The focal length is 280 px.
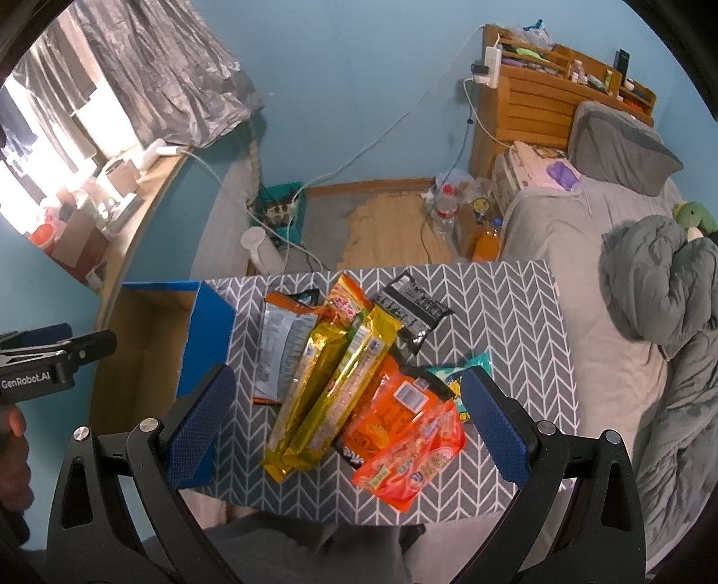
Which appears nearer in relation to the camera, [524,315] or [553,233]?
[524,315]

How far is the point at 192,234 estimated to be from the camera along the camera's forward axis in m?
0.869

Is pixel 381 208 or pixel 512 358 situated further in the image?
pixel 381 208

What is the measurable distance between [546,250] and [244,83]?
3.818ft

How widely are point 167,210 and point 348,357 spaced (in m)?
0.803

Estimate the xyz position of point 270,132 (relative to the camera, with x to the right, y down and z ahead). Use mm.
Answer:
(-369, -757, 1117)

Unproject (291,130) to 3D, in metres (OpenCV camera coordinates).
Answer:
(-0.263, -0.758, 1.121)

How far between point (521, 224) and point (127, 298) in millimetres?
1130

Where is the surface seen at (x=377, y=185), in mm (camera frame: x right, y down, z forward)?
(162, -581, 1427)

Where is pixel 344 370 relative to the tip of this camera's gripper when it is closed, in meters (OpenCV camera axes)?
(-0.004, 0.045, 0.143)

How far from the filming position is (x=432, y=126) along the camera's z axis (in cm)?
108.3

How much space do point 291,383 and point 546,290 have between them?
0.406 m

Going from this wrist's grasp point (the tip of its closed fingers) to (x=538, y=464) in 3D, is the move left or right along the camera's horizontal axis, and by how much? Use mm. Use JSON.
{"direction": "right", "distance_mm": 48}

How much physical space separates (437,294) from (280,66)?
3.613 feet

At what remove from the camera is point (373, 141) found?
3.895 ft

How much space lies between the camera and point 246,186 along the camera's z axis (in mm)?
1282

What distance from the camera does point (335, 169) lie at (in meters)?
1.340

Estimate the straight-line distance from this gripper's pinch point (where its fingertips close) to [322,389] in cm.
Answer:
17.6

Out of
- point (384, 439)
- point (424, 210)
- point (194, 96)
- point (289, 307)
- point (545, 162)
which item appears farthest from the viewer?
point (424, 210)

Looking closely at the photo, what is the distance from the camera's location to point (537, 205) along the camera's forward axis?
750 millimetres

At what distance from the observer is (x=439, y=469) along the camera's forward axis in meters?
0.239

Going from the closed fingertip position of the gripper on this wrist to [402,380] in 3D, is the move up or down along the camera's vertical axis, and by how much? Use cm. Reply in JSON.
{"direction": "down", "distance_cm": 5.0}

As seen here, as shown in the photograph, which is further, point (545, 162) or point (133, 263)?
point (545, 162)

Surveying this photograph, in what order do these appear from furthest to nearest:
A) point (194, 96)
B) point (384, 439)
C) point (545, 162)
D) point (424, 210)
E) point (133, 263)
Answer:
1. point (424, 210)
2. point (545, 162)
3. point (194, 96)
4. point (133, 263)
5. point (384, 439)

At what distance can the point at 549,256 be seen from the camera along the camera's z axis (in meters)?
0.656

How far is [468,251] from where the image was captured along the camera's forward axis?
1141 millimetres

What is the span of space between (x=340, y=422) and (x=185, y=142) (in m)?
1.003
